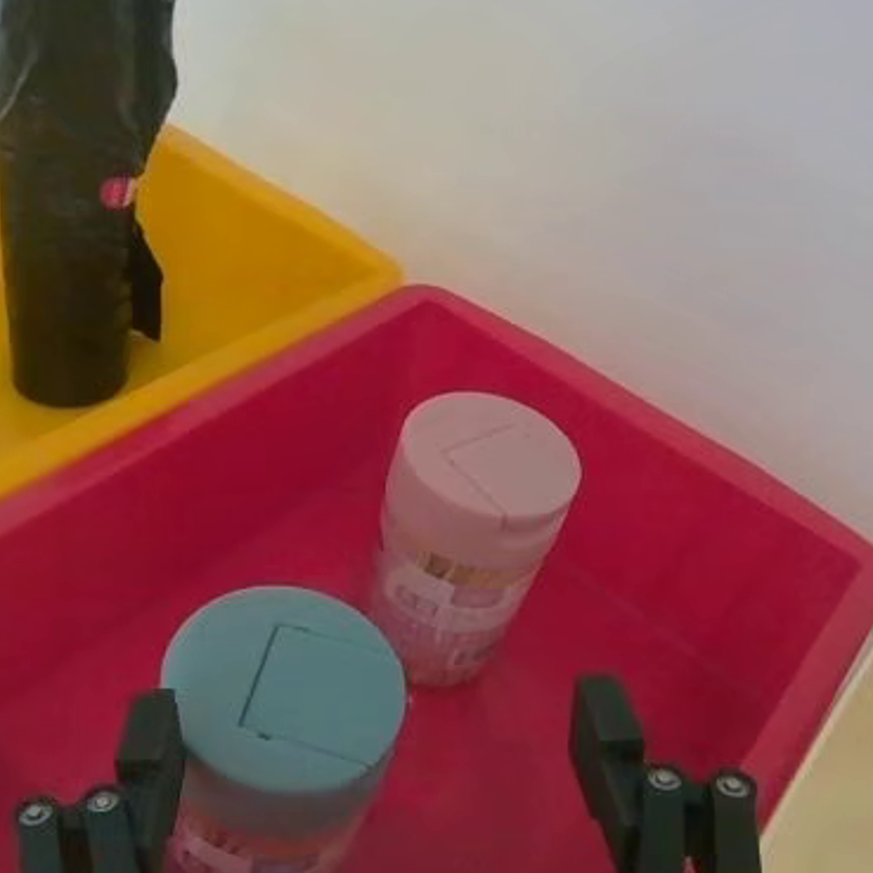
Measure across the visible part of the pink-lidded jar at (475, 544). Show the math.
True size ≈ 4.5 cm
Edges: (382, 507), (538, 569)
Size in the image = √((538 − 382)² + (569 − 507)²) = 168 px
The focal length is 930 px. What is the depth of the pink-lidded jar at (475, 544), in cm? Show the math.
Depth = focal length × true size ÷ size in the image = 930 × 4.5 ÷ 168 = 24.9 cm
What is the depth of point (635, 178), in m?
0.335
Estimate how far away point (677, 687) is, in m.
0.305
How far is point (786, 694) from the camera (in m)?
0.223
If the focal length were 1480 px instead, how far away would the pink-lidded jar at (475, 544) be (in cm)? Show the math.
Depth = focal length × true size ÷ size in the image = 1480 × 4.5 ÷ 168 = 39.6 cm
